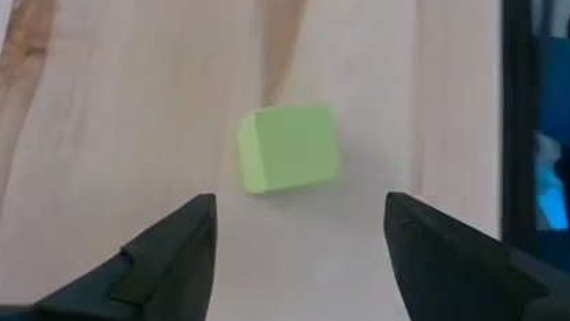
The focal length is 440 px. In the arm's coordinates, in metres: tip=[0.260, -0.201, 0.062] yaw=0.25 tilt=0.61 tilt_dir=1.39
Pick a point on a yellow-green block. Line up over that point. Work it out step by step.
Yellow-green block: at (291, 146)
Spot straight below the gripper: (240, 220)
Gap right in the picture ≈ 0.011 m
Gap up in the picture ≈ 0.025 m
Picture right, in the arm's axes = (cos(yaw), sin(yaw)) = (cos(0.25), sin(0.25)) = (0.969, 0.247)
Picture up, in the arm's axes = (-sin(yaw), cos(yaw)) = (-0.247, 0.969)
Move = gap right × picture right + gap up × picture up = 0.011 × (0.969, 0.247) + 0.025 × (-0.247, 0.969) = (0.004, 0.027) m
New position = tip + move = (0.260, -0.201) + (0.004, 0.027) = (0.264, -0.174) m
Length of the move = √(0.004² + 0.027²) = 0.027 m
Lined up already (within 0.02 m)? 0.027 ≥ 0.02, so no
